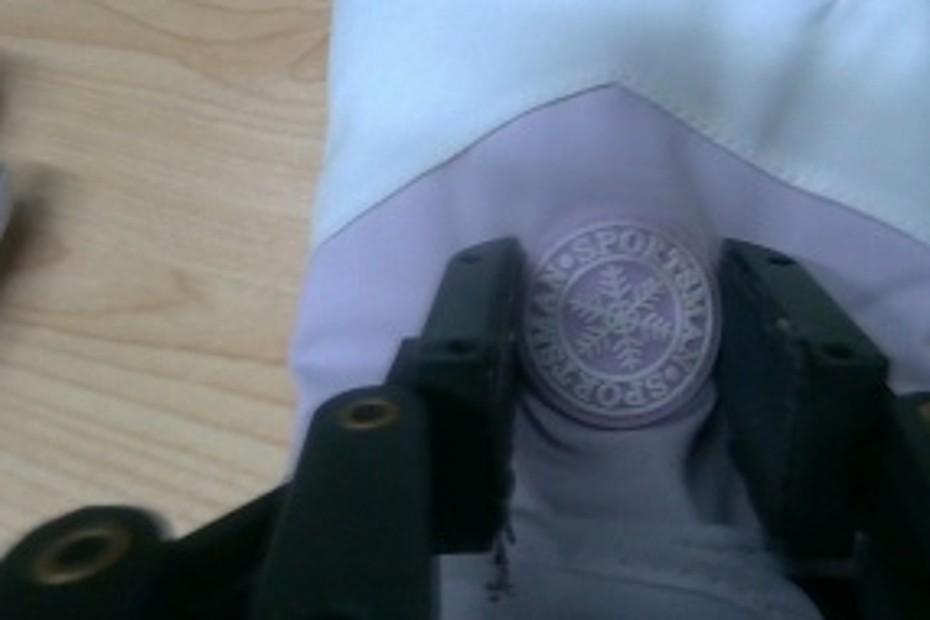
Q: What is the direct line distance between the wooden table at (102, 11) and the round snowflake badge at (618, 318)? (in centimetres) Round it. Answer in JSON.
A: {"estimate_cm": 17}
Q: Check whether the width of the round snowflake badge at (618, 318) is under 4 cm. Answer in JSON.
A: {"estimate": true}
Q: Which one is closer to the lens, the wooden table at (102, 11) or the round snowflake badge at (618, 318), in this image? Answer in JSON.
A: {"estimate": "round snowflake badge"}
